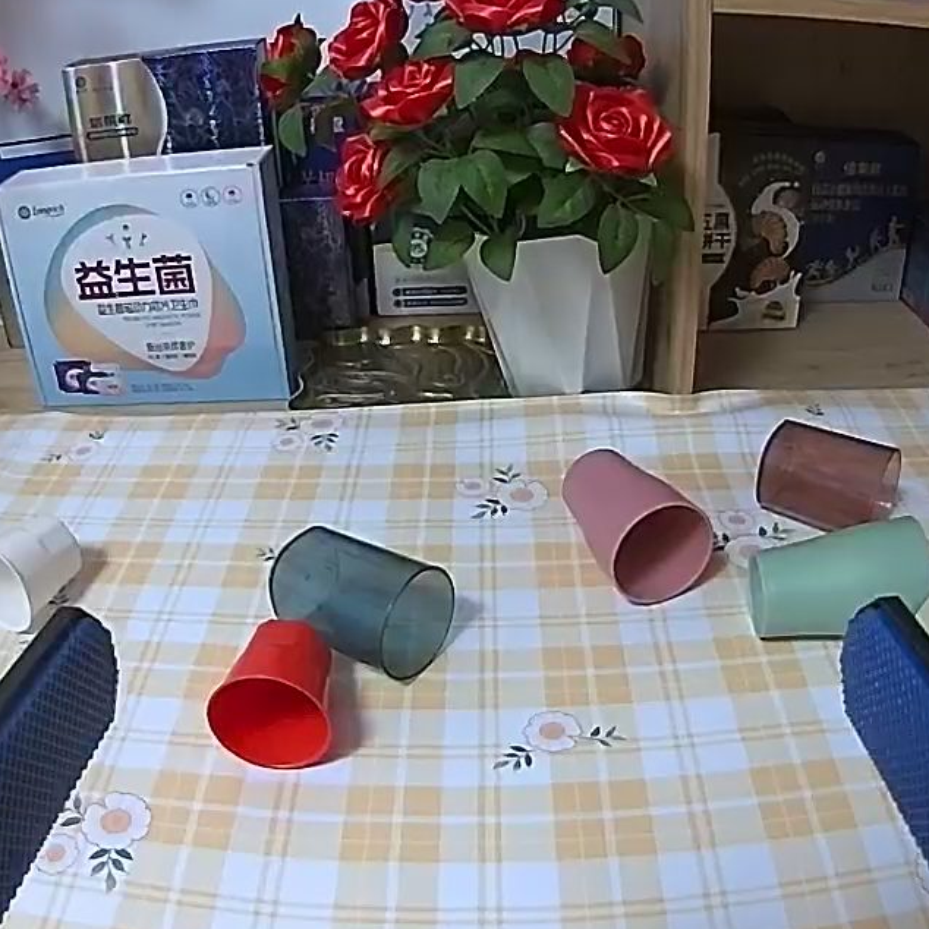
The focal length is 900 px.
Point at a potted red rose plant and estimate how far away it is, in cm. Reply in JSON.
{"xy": [516, 153], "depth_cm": 62.9}
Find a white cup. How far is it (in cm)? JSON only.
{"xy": [19, 569], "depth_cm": 51.5}
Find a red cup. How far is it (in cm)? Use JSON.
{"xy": [271, 715], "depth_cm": 45.6}
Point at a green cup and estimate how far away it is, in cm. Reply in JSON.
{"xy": [809, 589], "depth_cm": 48.8}
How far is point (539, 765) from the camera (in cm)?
44.1
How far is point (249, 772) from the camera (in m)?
0.436
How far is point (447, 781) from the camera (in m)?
0.433
